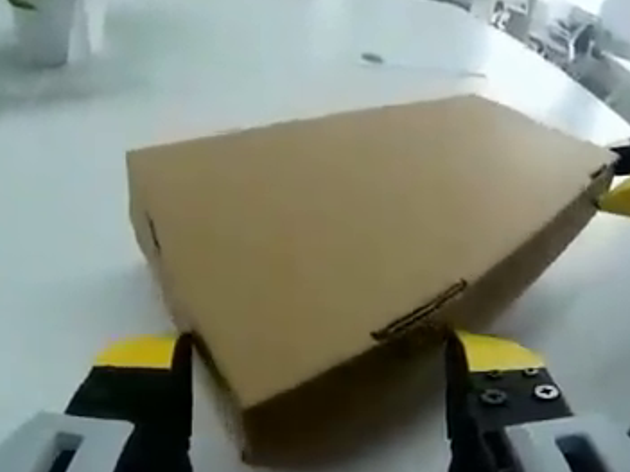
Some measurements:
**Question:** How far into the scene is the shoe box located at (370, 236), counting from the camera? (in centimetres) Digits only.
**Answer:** 13.7

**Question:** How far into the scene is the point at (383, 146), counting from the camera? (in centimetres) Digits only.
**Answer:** 18.5

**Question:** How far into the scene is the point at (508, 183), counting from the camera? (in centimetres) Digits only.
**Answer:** 17.3

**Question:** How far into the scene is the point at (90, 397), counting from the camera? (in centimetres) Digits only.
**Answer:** 7.2

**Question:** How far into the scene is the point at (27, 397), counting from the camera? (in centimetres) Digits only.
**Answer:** 16.2

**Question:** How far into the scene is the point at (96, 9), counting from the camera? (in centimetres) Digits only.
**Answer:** 39.1

